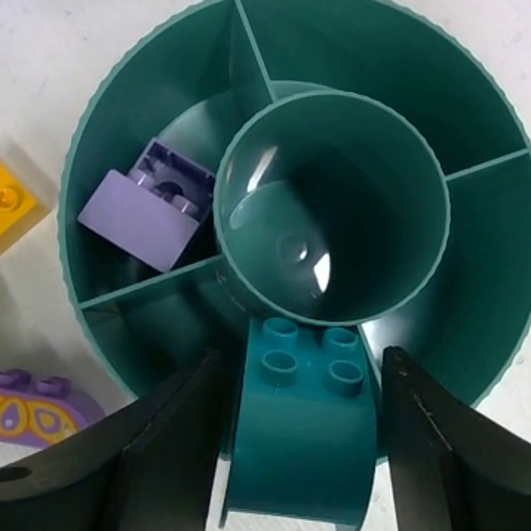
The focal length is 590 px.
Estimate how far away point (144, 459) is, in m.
0.084
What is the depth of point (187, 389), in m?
0.113
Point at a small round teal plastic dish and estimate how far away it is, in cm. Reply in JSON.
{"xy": [356, 39], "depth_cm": 20.0}
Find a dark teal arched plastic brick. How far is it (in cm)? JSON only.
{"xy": [298, 432], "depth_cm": 12.8}
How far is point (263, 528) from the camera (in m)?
0.260
